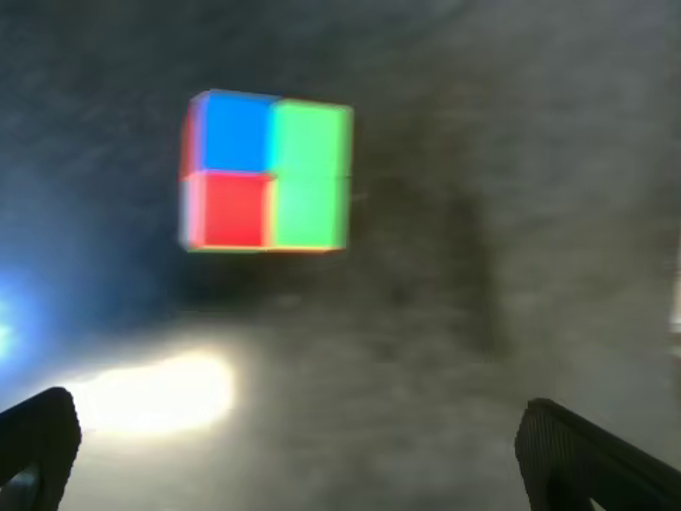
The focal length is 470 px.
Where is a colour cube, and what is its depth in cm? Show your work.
Pixel: (267, 144)
Edge pixels: (263, 249), (268, 96)
Size in pixels = √((268 − 263)² + (249 − 96)²) = 153 px
Actual size ≈ 5.0 cm
Depth = focal length × actual size ÷ size in pixels = 470 × 5.0 ÷ 153 = 15.4 cm
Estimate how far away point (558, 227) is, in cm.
24.5
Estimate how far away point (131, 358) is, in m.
0.191
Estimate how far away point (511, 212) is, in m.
0.237
